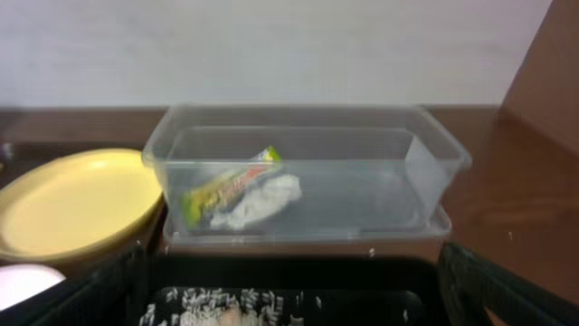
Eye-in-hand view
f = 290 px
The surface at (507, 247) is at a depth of 0.324 m.
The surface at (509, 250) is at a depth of 0.320 m.
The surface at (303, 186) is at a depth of 0.290 m.
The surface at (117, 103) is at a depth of 0.589 m.
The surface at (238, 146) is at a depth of 0.387 m.
